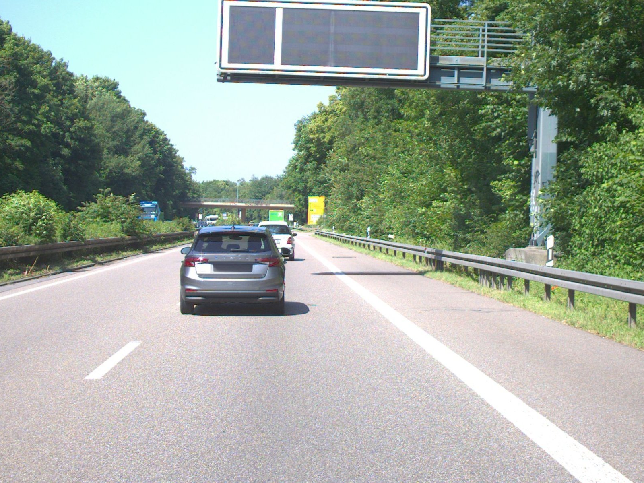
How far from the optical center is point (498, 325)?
66.2 feet

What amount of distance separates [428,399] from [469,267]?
2780 cm

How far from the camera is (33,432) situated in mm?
9745

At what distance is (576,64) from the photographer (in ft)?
96.3

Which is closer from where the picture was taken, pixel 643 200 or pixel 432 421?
pixel 432 421

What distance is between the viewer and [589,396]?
12.1 metres

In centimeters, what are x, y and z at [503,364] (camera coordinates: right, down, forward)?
(194, 131, 1479)

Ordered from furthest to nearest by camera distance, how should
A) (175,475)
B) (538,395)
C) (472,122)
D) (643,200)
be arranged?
1. (472,122)
2. (643,200)
3. (538,395)
4. (175,475)

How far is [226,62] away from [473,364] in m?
22.4

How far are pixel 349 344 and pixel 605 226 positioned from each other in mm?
13355

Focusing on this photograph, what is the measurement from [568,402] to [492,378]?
1641mm

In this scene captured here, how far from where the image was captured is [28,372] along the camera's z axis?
44.2ft

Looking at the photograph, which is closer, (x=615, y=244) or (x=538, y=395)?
(x=538, y=395)

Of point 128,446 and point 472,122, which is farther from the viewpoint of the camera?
point 472,122

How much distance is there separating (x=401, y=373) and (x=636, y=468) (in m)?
5.37

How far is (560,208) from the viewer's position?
33346 millimetres

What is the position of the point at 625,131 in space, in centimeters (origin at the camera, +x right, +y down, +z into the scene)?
(579, -209, 2646)

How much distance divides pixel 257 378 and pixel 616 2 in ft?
58.2

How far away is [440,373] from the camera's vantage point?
45.5 ft

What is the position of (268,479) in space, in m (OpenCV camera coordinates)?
(-0.31, 1.38, 8.07)

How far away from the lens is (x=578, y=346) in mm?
17046

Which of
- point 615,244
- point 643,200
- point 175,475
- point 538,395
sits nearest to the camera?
point 175,475

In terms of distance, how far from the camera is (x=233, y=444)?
9.29 metres
